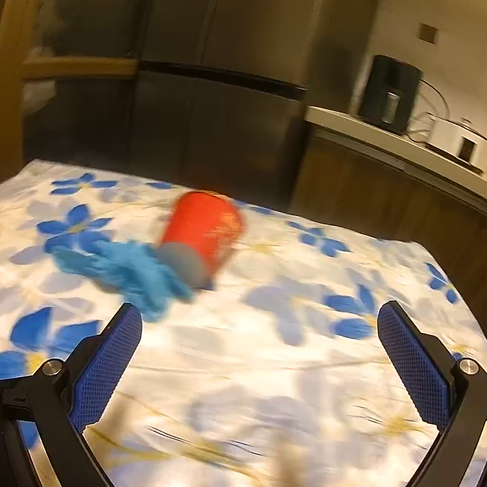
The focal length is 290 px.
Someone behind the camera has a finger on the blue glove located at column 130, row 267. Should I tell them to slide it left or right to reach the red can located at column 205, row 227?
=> right
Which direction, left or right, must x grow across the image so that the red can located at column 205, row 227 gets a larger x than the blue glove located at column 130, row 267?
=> right
